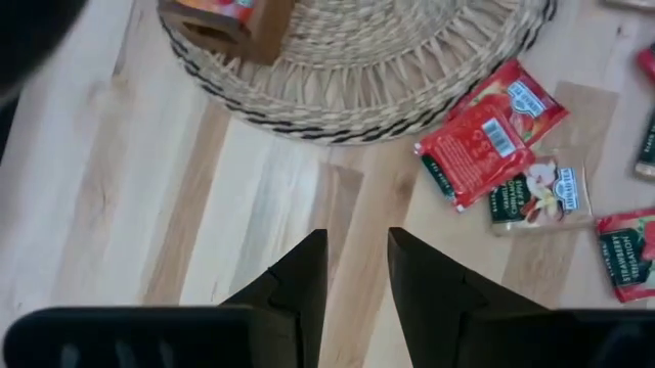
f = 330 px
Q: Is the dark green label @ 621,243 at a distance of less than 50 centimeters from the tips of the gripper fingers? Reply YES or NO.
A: YES
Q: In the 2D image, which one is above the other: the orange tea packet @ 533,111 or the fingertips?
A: the orange tea packet @ 533,111
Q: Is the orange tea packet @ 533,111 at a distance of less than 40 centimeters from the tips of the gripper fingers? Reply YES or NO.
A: YES
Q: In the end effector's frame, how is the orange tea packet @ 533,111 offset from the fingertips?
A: right: 15.0 centimeters, up: 2.3 centimeters and forward: 16.8 centimeters
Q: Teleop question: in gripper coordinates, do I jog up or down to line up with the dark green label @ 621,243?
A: down
